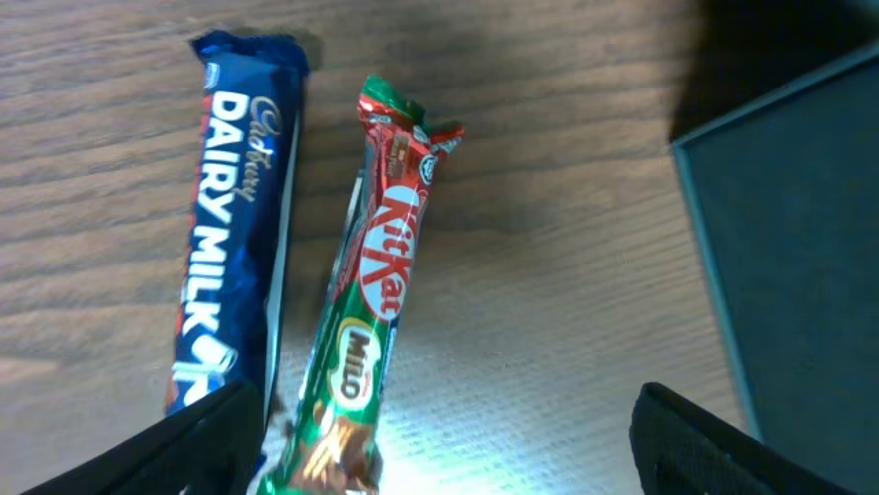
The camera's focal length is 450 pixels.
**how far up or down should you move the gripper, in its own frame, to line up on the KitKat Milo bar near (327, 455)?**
You'd move 4.3 cm down.

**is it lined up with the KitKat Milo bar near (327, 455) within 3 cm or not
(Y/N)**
N

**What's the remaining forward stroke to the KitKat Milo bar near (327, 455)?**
Roughly 2.2 cm ahead of the tips.

